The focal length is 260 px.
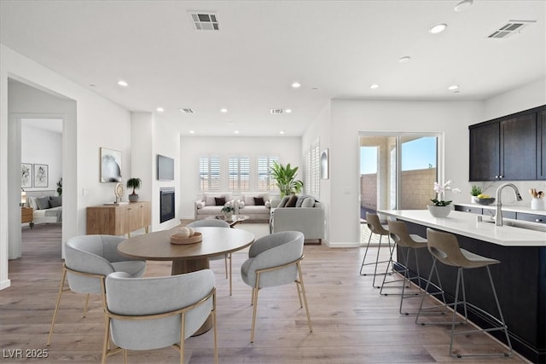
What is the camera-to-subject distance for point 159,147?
6449mm

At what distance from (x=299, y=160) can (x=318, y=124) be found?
2.99 metres

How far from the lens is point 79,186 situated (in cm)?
434

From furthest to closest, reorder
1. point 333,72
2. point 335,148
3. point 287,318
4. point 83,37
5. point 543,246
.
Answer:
point 335,148, point 333,72, point 83,37, point 287,318, point 543,246

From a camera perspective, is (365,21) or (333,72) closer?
(365,21)

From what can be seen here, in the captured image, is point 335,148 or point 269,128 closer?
point 335,148

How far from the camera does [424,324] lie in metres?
2.31

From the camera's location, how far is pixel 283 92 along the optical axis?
15.2 feet

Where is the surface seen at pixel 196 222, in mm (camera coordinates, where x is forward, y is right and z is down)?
(3082, -892, 479)

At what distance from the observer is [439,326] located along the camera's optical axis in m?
2.29

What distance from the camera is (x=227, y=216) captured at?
5.72 m

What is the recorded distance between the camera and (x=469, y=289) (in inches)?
95.5

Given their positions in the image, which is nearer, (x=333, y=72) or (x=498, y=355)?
(x=498, y=355)

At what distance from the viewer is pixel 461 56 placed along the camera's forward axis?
10.8ft

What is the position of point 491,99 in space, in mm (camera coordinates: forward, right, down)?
(4941, 4100, -1551)

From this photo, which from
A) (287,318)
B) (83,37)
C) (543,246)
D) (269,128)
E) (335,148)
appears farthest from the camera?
(269,128)

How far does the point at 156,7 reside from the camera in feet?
7.77

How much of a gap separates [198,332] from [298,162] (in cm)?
751

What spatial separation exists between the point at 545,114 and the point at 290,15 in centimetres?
400

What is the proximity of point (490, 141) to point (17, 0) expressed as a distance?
6.59m

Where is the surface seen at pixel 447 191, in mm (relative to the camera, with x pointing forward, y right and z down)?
(5035, 3331, 179)

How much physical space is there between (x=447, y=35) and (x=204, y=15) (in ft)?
8.32

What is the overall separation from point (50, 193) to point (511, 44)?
36.3ft
